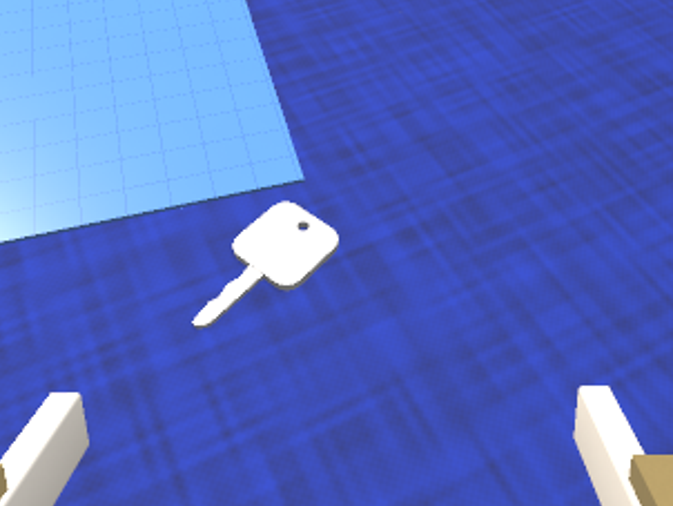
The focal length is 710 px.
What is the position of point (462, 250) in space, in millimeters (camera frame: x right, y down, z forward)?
(42, -1, 233)

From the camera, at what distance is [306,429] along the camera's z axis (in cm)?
19.9

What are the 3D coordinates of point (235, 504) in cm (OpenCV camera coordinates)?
(-2.5, 6.4, 18.8)

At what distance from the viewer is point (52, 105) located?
276mm

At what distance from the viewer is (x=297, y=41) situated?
0.301m

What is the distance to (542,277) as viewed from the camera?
0.226 metres

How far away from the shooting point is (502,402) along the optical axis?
0.661ft

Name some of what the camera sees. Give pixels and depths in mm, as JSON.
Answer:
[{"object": "key", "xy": [275, 255], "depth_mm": 230}]

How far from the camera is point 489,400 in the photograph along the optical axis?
202mm

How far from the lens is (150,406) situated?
8.04 inches

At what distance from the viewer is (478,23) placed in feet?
1.010
